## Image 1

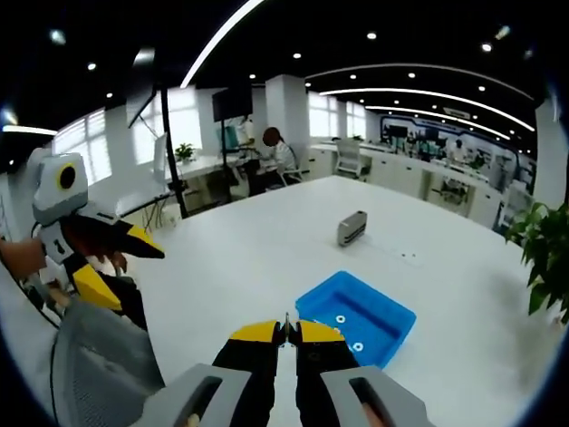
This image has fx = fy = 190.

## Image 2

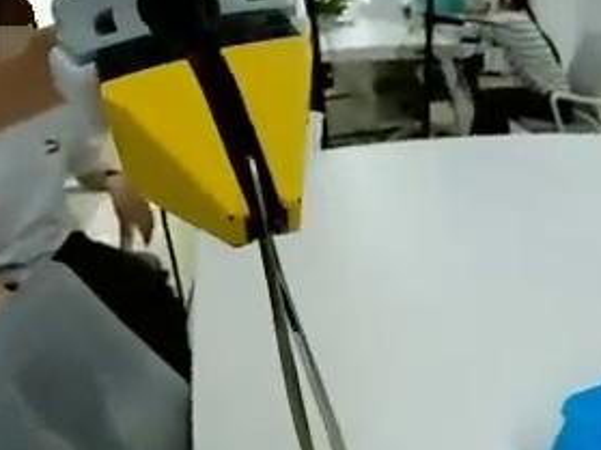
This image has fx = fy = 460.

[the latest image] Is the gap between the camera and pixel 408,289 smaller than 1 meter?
Yes
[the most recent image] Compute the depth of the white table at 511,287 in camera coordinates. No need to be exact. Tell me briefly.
Its depth is about 0.4 meters.
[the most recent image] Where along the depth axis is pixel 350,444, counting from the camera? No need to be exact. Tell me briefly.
I'd say 0.3 meters.
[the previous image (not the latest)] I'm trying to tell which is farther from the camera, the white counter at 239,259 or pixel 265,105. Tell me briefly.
My answer is pixel 265,105.
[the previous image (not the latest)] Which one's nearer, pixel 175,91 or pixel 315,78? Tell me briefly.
Pixel 175,91, by the look of it.
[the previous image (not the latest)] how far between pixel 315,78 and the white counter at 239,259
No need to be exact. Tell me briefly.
The distance is about 5.0 meters.
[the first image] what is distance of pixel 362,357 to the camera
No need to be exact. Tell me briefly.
Estimated at 0.2 meters.
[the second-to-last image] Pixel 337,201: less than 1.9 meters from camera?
Yes
